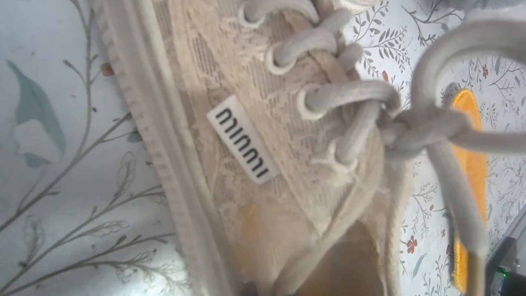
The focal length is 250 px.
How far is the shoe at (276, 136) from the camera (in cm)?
9.6
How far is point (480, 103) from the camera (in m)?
0.314
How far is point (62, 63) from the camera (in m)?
0.093
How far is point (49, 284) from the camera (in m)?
0.094
